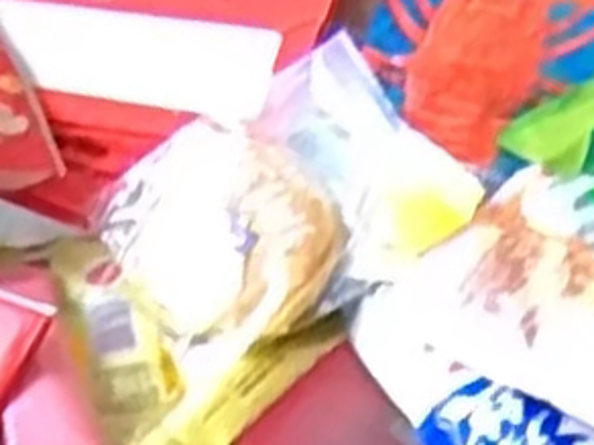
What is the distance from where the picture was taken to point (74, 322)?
0.523 metres

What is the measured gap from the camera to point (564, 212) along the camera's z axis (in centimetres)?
50.6

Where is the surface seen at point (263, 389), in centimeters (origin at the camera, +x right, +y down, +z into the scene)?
(-1.1, 5.7, 49.7)

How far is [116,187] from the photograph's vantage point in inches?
22.01

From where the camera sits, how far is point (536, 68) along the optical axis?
0.561 metres

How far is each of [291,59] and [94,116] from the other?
81 mm

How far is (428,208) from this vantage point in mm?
515

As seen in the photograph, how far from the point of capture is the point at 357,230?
51.7 cm

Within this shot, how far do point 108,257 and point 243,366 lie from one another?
8.0cm

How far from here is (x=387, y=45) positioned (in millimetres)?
593

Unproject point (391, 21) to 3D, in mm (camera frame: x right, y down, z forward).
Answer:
(39, -82, 596)

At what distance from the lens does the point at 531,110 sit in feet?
1.801

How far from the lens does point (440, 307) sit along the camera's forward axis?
49.3 cm

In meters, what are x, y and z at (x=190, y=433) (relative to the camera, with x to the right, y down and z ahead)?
(-0.035, 0.070, 0.484)
